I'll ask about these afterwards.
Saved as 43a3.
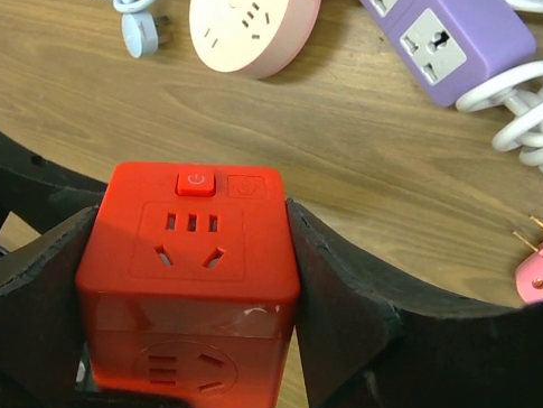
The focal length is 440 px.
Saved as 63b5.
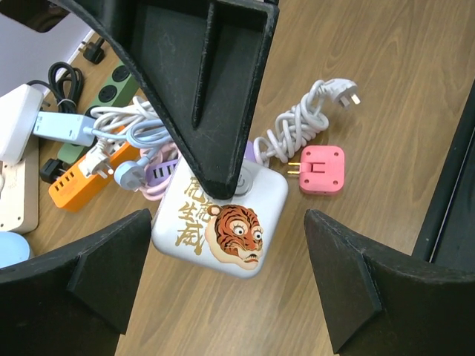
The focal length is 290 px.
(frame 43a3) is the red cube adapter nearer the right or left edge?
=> Left.
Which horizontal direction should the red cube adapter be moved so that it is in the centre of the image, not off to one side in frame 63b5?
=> Left.
